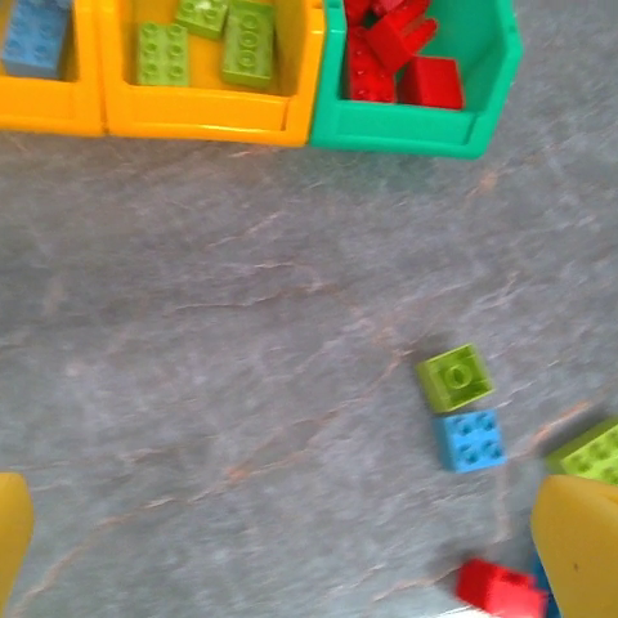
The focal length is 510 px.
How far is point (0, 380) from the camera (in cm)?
27.5
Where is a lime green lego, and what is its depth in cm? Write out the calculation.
Location: (453, 379)
Edges: (426, 391), (483, 367)
Size in pixels = sqrt((483 - 426)^2 + (391 - 367)^2) = 62 px
Actual size: about 3.7 cm
Depth = focal length * actual size / size in pixels = 510 * 3.7 / 62 = 30.4 cm
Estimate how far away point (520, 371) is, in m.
0.33
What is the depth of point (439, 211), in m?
0.35
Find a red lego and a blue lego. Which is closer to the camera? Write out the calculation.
Red lego: pixel (430, 80), depth: about 33.8 cm
Blue lego: pixel (39, 26), depth: about 30.5 cm
Compare the depths: 30.5 < 33.8
Answer: blue lego
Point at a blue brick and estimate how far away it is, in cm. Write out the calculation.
Location: (470, 444)
Edges: (440, 447), (500, 434)
Size in pixels = sqrt((500 - 440)^2 + (447 - 434)^2) = 61 px
Actual size: about 3.6 cm
Depth = focal length * actual size / size in pixels = 510 * 3.6 / 61 = 30.1 cm
